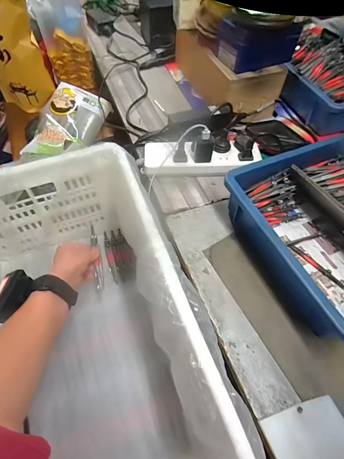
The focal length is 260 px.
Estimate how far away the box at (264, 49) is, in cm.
54.1
